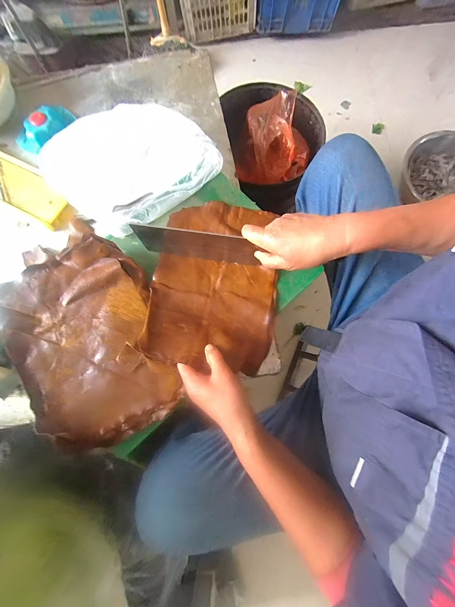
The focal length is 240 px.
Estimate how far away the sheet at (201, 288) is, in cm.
41.9
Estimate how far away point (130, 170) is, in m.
0.396
